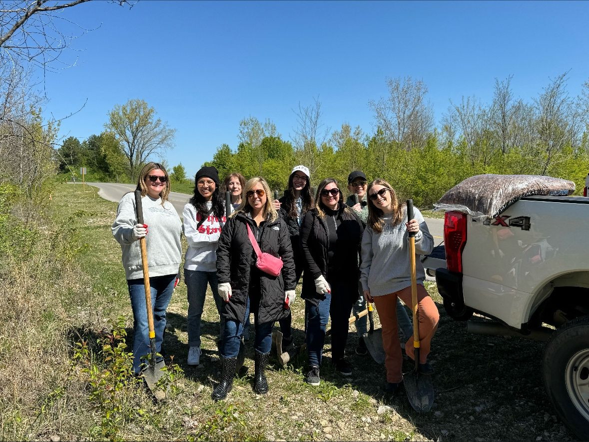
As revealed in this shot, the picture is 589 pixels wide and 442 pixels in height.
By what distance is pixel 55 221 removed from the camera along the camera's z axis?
8961 millimetres

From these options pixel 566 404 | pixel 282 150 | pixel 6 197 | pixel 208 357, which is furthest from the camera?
pixel 282 150

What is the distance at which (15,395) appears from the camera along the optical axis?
2947 mm

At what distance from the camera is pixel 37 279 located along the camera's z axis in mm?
5680

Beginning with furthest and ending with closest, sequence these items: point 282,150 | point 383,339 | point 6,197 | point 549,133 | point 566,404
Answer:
1. point 282,150
2. point 549,133
3. point 6,197
4. point 383,339
5. point 566,404

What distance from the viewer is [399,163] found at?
834 inches

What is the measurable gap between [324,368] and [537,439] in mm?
1848

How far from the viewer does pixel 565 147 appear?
693 inches

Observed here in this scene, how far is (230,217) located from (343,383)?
192 centimetres

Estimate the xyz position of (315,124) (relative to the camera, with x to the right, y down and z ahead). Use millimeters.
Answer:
(1015, -4662, 18531)

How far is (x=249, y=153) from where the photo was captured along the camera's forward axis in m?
29.3

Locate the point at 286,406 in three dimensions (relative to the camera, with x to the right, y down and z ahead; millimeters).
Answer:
(-72, 1582, 3262)

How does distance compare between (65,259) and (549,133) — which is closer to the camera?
(65,259)

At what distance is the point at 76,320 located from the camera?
476 cm

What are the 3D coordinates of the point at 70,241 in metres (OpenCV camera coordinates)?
(-4.06, 0.38, 6.96)

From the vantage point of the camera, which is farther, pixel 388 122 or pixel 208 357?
pixel 388 122

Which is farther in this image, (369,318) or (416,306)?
(369,318)

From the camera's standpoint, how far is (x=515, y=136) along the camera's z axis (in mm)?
26859

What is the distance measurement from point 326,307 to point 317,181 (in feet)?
56.4

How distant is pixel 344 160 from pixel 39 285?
18.2 metres

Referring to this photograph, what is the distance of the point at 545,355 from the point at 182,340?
3.75m

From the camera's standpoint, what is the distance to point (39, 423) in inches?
107

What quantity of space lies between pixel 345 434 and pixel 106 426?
1730 millimetres
